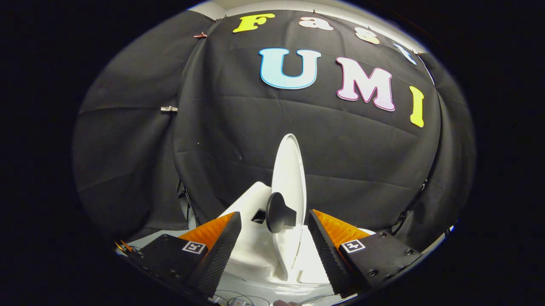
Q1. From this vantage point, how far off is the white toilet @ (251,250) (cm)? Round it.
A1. Close to 23 centimetres.

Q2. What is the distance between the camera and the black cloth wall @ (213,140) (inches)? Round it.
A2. Maybe 30 inches.

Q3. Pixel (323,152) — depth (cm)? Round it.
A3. The depth is 68 centimetres.

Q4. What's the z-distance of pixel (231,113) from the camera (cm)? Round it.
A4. Depth: 68 centimetres.

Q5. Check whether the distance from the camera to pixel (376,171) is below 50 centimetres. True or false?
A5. False

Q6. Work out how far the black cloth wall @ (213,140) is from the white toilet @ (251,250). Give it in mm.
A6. About 710 millimetres, straight-line.

